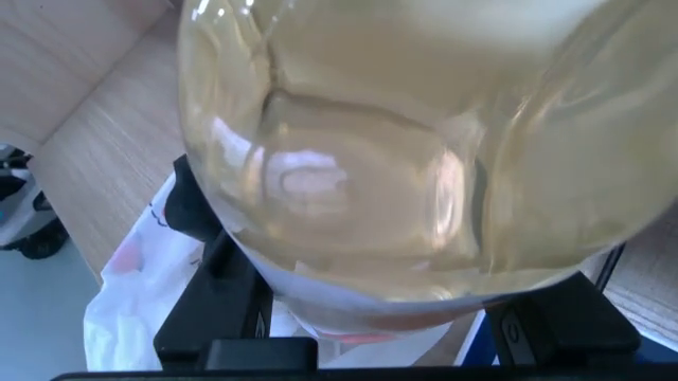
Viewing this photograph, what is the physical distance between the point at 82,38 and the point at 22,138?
169 millimetres

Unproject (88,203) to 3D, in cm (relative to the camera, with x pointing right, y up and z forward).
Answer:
(-29.0, -1.6, 40.0)

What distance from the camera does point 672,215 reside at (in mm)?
206

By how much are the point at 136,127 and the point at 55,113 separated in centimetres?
17.8

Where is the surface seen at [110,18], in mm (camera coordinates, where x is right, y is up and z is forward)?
(-335, 253, 506)

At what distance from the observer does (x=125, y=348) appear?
0.749 feet

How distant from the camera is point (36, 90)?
0.485m

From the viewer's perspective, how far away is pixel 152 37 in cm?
55.2

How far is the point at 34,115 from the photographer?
496 millimetres

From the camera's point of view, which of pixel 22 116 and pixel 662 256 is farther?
pixel 22 116

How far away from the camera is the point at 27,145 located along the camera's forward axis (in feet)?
1.655

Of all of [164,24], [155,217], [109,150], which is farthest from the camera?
[164,24]

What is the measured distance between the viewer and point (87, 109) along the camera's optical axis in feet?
1.689

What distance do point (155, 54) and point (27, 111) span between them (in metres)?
0.193

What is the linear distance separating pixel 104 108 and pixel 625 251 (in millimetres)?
608

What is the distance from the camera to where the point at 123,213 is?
0.370 m

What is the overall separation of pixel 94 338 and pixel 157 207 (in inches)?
3.79

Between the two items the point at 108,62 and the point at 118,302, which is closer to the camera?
the point at 118,302

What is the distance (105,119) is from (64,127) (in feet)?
0.296

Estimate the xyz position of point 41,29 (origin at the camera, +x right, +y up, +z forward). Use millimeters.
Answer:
(-397, 217, 462)

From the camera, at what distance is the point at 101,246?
1.170 feet

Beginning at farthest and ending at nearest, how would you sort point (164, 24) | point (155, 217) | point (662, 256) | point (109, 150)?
point (164, 24) > point (109, 150) > point (155, 217) > point (662, 256)
